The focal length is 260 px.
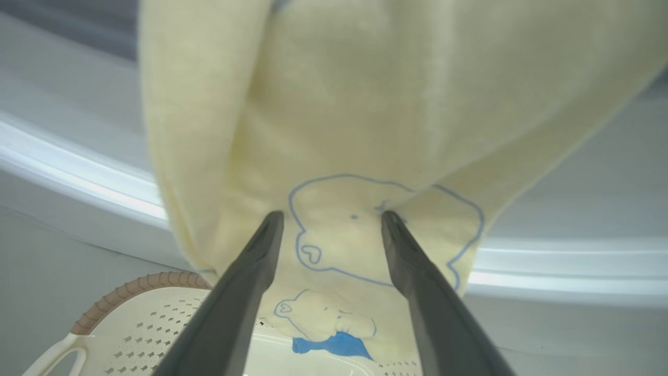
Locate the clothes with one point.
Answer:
(366, 104)

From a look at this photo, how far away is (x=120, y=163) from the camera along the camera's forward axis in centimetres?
12.3

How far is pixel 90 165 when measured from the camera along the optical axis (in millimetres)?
126
